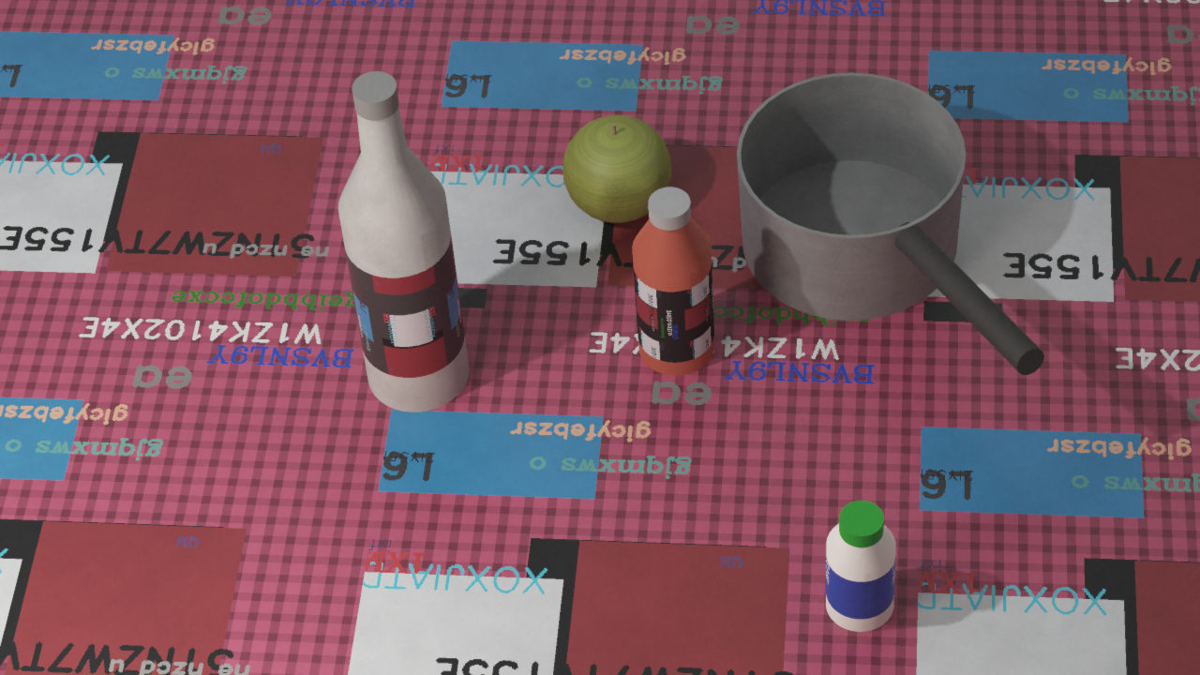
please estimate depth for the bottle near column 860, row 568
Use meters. 2.04 metres.
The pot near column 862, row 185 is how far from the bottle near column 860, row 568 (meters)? 0.42 metres.
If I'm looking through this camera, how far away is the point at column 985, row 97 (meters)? 2.42 metres.
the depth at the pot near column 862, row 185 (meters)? 2.36 metres.
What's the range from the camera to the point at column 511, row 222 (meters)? 2.36 metres.
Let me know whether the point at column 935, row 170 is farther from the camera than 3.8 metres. No.
